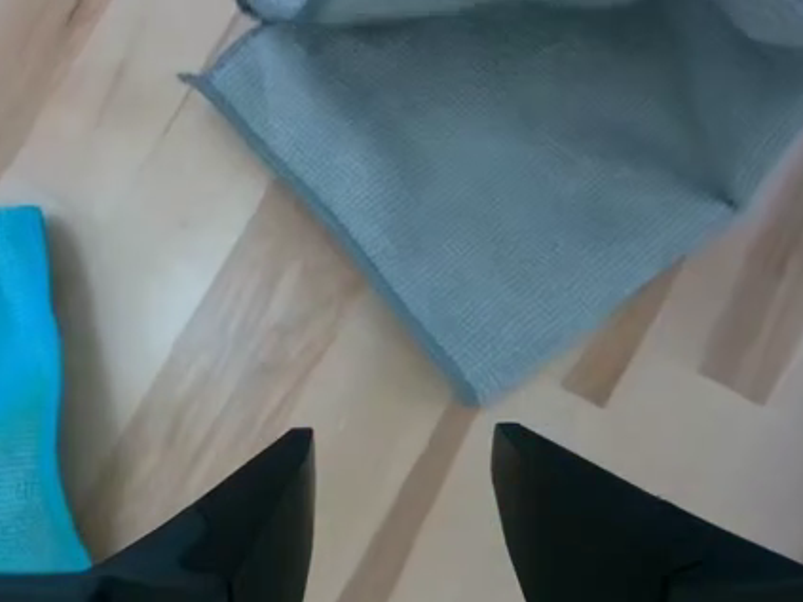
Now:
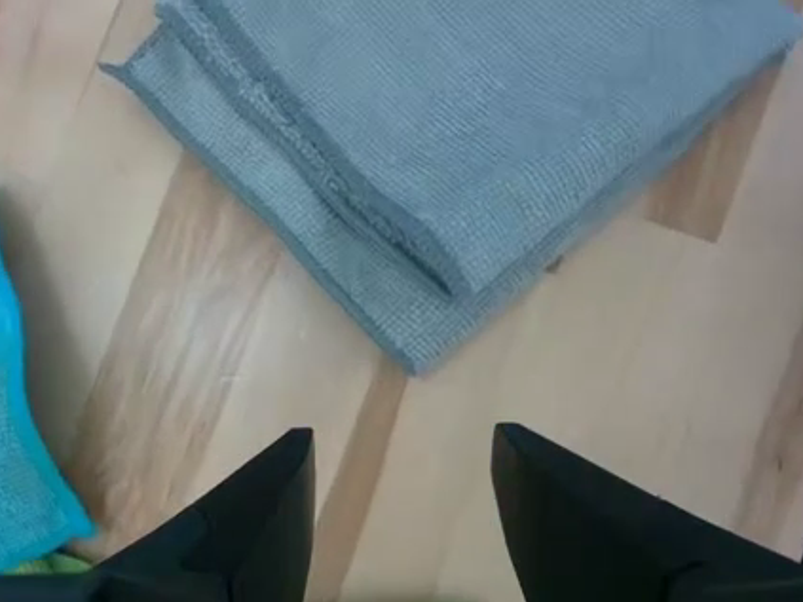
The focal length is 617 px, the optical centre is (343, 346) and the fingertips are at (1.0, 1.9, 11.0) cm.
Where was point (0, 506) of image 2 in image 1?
[9, 557]
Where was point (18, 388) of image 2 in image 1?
[48, 428]
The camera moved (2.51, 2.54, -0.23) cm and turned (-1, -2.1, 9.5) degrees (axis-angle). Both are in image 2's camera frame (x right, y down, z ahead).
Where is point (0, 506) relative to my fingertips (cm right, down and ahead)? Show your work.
In image 1: (9, 557)
Lens distortion: small
Without the rotation = (9, 557) rotated by (1, 2.1, -9.5) degrees = (77, 590)
Parallax in y = 590 - 506 = 84 px
Pixels from centre = 590 - 346 = 244 px
Depth = (focal length · move down - pixels from centre · move ahead) / parallax = (617 · 2.54 - 244 · (-0.23)) / 84 = (1567.18 - (-56.12)) / 84 = 1623.3 / 84 = 19.3 cm
Right of the camera = (x - centre x) · depth / focal length = (0 - 343) · 19.3 / 617 = -10.7 cm
Down from the camera = (y - centre y) · depth / focal length = (506 - 346) · 19.3 / 617 = 5.0 cm
From the fingertips = (right, down, depth) - fingertips = (-10.7, 5.0, 19.3) - (1.0, 1.9, 11.0) = (-11.7, 3.1, 8.3) cm
Is that point where the fingertips would close? no
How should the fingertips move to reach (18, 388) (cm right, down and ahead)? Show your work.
In image 1: (48, 428)
Lens distortion: small
Without the rotation = (48, 428) rotated by (1, 2.1, -9.5) degrees = (92, 461)
Parallax in x = 92 - 18 = 74 px
Pixels from centre = 92 - 343 = -251 px
Depth = (focal length · move right - pixels from centre · move ahead) / parallax = (617 · 2.51 - (-251) · (-0.23)) / 74 = (1548.67 - 57.73) / 74 = 1490.94 / 74 = 20.1 cm
Right of the camera = (x - centre x) · depth / focal length = (18 - 343) · 20.1 / 617 = -10.6 cm
Down from the camera = (y - centre y) · depth / focal length = (388 - 346) · 20.1 / 617 = 1.4 cm
From the fingertips = (right, down, depth) - fingertips = (-10.6, 1.4, 20.1) - (1.0, 1.9, 11.0) = (-11.6, -0.5, 9.1) cm
Is that point where the fingertips would close? no
